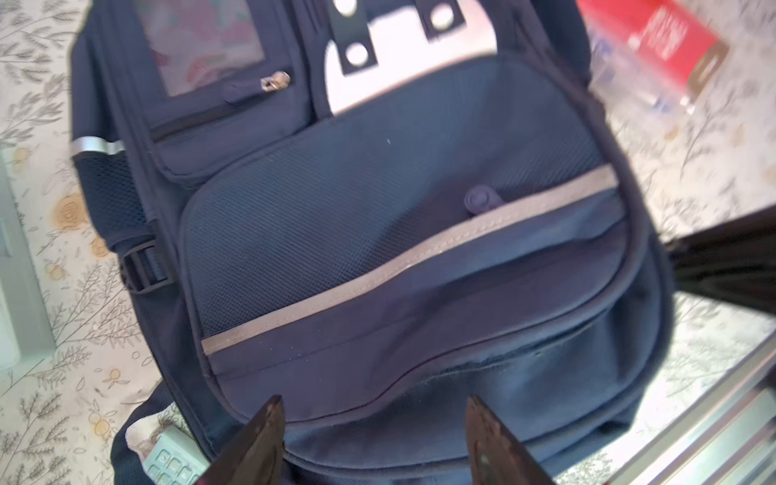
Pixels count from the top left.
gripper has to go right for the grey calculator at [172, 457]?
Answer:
no
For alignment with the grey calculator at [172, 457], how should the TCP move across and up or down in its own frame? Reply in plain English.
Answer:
The gripper should go 17.0 cm left and 15.6 cm down.
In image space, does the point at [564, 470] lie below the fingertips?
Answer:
Yes.
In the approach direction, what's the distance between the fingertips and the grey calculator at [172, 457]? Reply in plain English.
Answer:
Close to 7.2 cm.
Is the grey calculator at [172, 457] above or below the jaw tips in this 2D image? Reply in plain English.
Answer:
The grey calculator at [172, 457] appears below the jaw tips in the 2D image.
